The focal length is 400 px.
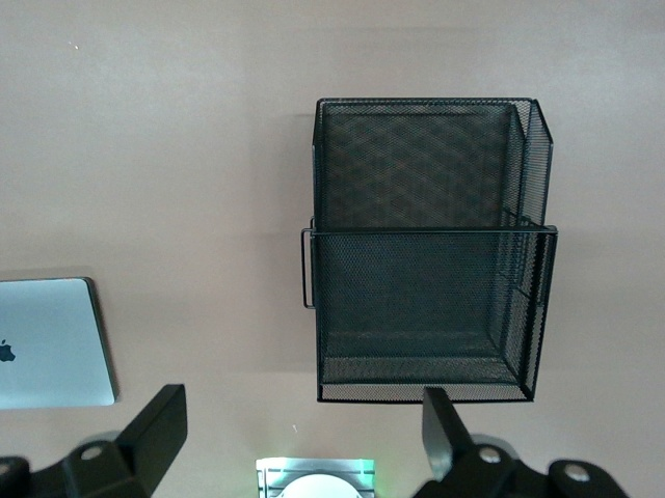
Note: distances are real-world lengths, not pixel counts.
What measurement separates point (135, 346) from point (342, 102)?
1.547 feet

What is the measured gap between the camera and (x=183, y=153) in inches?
21.01

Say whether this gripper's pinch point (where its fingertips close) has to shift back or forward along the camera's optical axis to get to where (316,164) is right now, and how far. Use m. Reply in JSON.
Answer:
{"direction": "forward", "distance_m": 0.269}

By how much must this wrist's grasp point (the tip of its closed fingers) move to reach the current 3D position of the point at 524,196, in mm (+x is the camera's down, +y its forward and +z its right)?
(-123, 304, 232)

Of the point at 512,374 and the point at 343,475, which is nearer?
the point at 512,374

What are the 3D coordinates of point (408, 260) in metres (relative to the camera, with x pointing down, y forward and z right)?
(0.014, 0.563, 0.103)

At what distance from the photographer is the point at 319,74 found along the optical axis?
0.50 metres

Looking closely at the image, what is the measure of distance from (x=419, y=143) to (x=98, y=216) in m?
0.45

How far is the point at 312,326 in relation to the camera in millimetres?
599

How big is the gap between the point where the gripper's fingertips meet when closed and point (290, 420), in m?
0.53

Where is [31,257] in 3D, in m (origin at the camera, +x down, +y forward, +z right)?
(0.010, 0.577, -0.440)

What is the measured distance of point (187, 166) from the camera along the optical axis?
21.18 inches

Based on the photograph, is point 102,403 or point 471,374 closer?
point 471,374

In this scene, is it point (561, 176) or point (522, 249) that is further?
point (561, 176)

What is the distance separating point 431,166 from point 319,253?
0.20 meters

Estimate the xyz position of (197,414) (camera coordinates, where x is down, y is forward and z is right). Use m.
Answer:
(0.265, 0.645, -0.221)

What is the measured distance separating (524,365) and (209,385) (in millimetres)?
456

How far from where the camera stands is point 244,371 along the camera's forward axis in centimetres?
62.2

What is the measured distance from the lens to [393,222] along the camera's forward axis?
55.0cm

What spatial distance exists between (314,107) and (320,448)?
0.53 m

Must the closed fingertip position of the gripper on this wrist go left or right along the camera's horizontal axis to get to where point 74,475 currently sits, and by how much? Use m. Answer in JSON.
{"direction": "left", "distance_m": 0.053}

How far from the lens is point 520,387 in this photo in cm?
47.2

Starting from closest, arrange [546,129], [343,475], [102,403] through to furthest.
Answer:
[546,129] → [102,403] → [343,475]

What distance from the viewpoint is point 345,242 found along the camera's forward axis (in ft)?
1.83

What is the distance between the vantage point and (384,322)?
1.932ft

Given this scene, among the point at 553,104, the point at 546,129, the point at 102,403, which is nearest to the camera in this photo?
the point at 546,129

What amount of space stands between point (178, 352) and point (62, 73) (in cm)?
41.2
